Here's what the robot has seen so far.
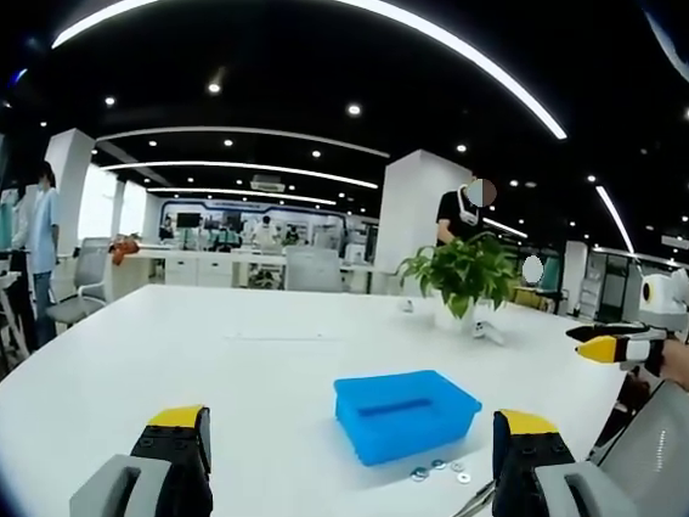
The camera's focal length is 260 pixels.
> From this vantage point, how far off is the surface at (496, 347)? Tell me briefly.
Roughly 24.8 inches.
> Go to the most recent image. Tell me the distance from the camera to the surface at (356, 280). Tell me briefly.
The surface at (356, 280) sits about 160.6 inches away.
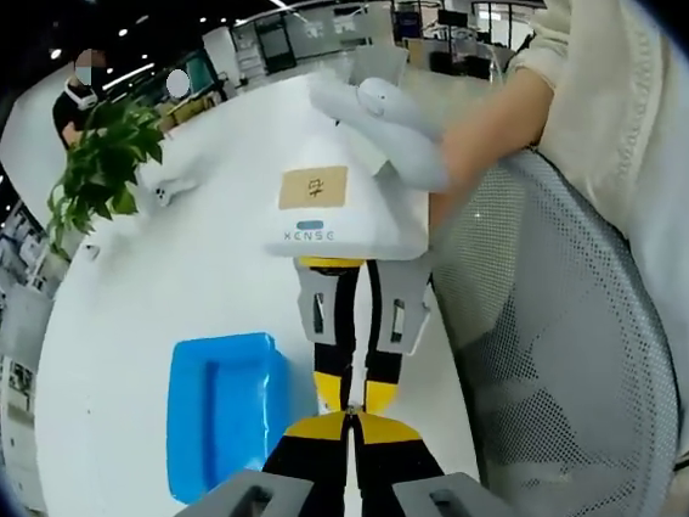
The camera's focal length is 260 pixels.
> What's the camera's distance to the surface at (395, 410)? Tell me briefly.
Its depth is about 7.9 inches.
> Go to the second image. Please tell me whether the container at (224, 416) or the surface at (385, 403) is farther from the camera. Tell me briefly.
The container at (224, 416) is the farther one.
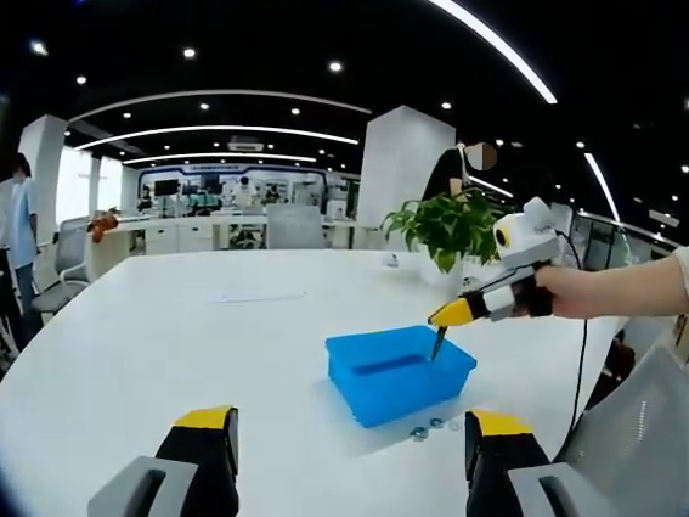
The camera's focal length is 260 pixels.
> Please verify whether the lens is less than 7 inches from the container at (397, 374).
no
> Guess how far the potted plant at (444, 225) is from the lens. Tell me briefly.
27.4 inches, roughly.
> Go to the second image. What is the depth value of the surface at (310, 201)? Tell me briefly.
Around 3.3 inches.
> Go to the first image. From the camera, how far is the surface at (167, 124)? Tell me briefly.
I'd say 108.4 inches.
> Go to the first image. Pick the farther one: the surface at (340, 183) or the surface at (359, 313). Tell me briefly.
The surface at (340, 183) is further.
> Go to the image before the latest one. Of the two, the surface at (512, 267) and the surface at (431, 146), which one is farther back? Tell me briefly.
The surface at (512, 267).
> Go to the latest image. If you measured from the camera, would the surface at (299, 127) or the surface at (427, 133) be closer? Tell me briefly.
The surface at (427, 133), it seems.
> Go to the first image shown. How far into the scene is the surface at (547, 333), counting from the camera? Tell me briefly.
It's about 31.3 inches away.
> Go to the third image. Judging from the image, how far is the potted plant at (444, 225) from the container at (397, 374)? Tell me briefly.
Roughly 19.6 inches.
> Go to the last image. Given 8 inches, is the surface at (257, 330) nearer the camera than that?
no
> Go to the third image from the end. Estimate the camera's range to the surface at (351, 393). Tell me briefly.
The depth is 12.2 inches.
